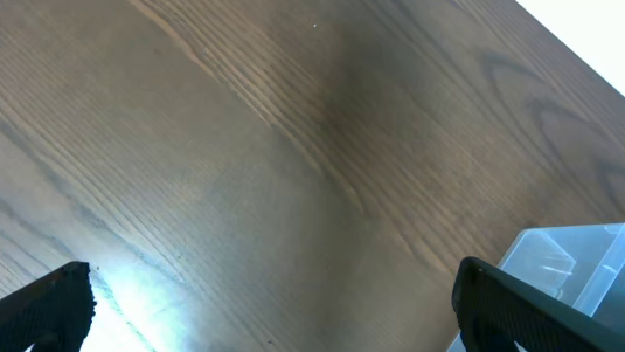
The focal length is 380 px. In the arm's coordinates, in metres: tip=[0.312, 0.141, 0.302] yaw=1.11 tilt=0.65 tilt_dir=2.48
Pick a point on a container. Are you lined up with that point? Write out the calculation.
Container: at (575, 261)
Where the gripper would land, going straight down: (218, 229)
Error right in the picture: about 0.339 m
Error up in the picture: about -0.026 m
Picture right, in the arm's axes = (cos(yaw), sin(yaw)) = (cos(1.11), sin(1.11)) = (0.445, 0.896)
Picture up, in the arm's axes = (-sin(yaw), cos(yaw)) = (-0.896, 0.445)
Move = error right * picture right + error up * picture up = 0.339 * (0.445, 0.896) + (-0.026) * (-0.896, 0.445) = (0.174, 0.292) m
New position = tip + move = (0.312, 0.141) + (0.174, 0.292) = (0.486, 0.433) m
Length of the move = sqrt(0.174^2 + 0.292^2) = 0.340 m
Lined up (within 0.02 m)? 0.340 >= 0.02, so no
